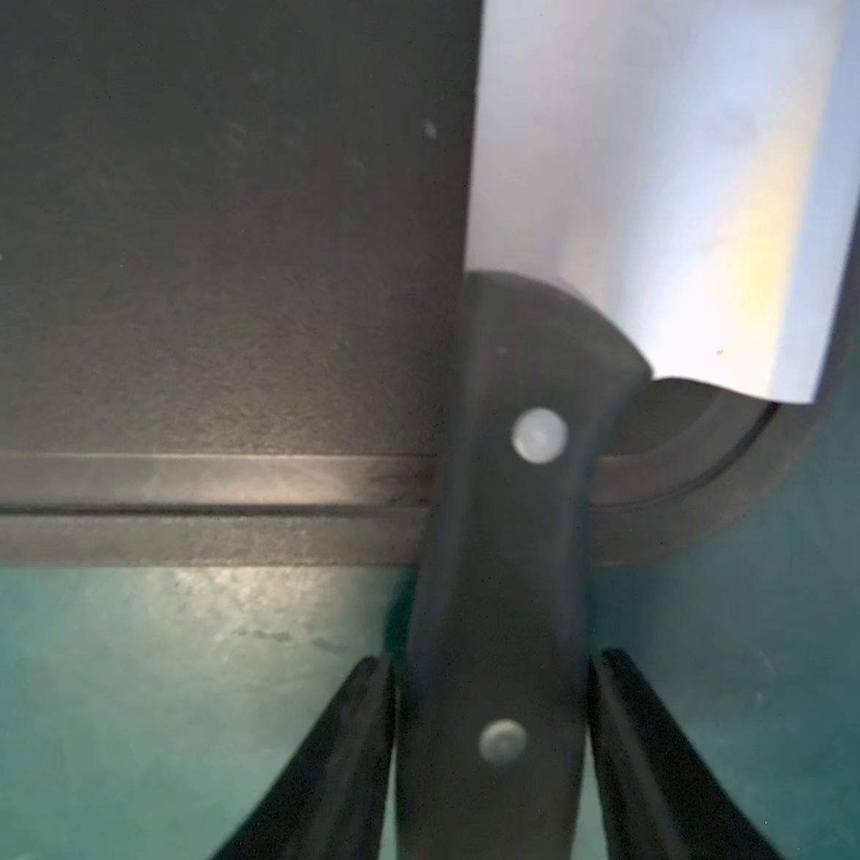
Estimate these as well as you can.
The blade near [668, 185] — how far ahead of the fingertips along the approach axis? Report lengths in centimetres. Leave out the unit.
2.2
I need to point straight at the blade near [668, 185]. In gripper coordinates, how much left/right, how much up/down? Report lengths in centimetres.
2.9 to the right, 8.5 up
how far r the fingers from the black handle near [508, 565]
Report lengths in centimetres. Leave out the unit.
3.5
